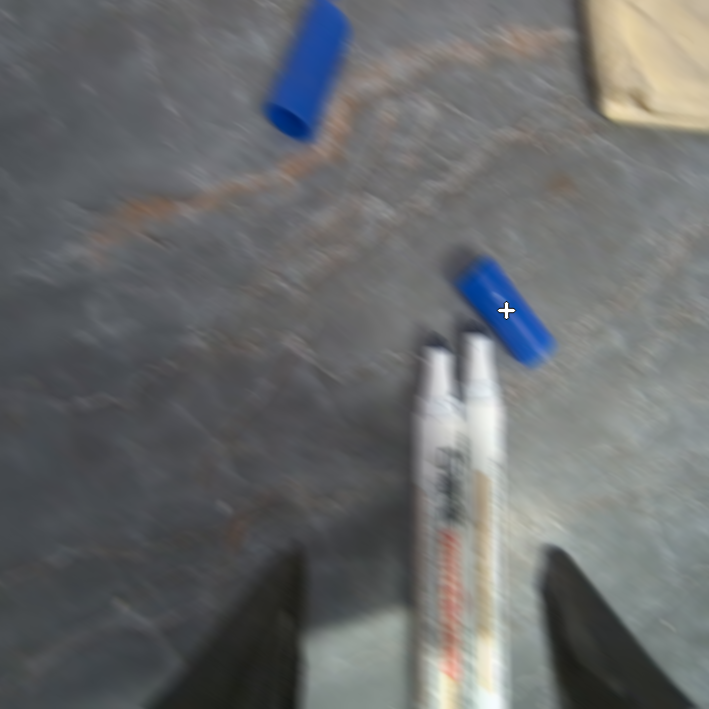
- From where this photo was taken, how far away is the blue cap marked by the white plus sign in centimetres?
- 12 centimeters.
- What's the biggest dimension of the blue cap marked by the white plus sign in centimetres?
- 4 centimeters.
